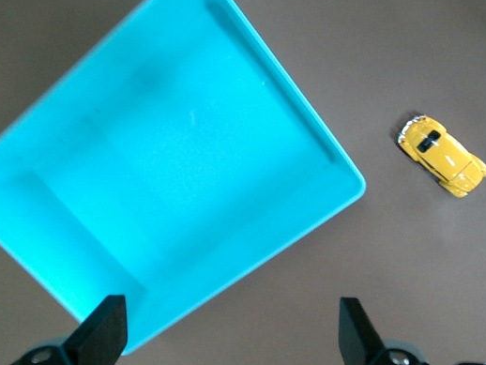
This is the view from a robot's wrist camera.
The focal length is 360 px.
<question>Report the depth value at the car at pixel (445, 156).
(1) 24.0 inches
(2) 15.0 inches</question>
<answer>2</answer>
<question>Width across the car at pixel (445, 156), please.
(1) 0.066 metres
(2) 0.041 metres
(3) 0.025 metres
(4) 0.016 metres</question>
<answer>2</answer>
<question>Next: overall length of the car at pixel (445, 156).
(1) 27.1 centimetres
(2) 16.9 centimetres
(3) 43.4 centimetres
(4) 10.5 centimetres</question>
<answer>4</answer>
